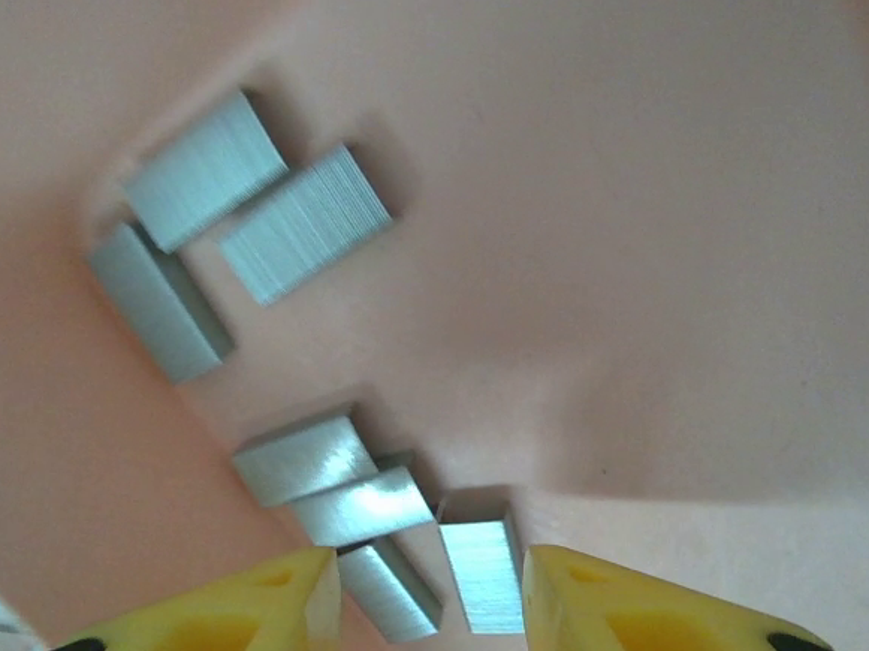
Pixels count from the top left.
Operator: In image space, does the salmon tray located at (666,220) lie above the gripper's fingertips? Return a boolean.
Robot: True.
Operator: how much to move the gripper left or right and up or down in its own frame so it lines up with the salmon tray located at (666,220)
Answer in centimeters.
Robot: 3.5 centimeters right, 5.2 centimeters up.
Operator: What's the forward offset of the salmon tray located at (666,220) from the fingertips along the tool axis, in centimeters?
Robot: 1.8 centimeters forward.
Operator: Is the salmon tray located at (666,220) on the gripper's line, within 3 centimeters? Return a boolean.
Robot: false
